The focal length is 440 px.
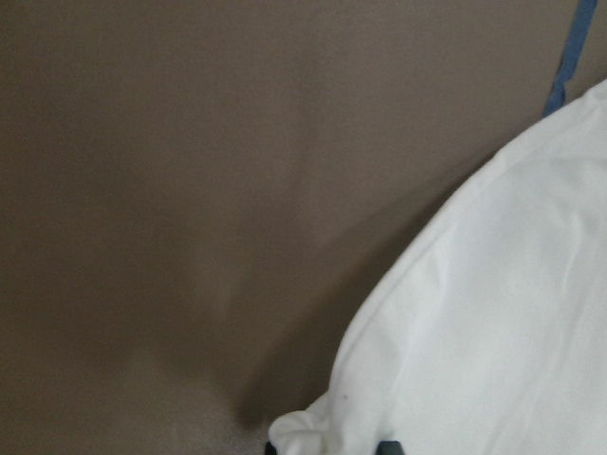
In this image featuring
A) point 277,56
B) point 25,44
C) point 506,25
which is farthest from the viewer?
point 506,25

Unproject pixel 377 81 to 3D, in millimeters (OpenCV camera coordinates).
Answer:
(27, -55, 162)

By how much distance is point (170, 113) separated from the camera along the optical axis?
0.461ft

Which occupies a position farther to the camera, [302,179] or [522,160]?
[522,160]

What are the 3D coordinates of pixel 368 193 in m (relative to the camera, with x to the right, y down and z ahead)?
(0.024, -0.014, 0.166)

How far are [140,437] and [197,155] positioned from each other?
9.7cm

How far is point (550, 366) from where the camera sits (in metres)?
0.197

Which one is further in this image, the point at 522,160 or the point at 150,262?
the point at 522,160

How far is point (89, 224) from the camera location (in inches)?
5.39

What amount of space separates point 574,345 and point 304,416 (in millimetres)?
138

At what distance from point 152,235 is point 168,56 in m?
0.057

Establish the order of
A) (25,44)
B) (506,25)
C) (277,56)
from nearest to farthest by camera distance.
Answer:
(25,44)
(277,56)
(506,25)

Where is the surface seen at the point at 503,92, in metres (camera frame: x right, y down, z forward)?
(0.081, -0.056, 0.180)

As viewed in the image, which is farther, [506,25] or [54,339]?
[506,25]

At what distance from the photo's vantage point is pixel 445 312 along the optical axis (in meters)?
0.170

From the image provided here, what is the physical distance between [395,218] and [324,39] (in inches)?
2.76

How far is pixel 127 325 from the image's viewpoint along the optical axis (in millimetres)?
144

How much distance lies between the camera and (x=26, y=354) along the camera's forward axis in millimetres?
135

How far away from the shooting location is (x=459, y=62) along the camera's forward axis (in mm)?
172

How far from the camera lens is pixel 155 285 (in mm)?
145

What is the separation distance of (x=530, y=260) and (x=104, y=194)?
16.7cm

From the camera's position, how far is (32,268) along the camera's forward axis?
133mm

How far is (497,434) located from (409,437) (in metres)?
0.049
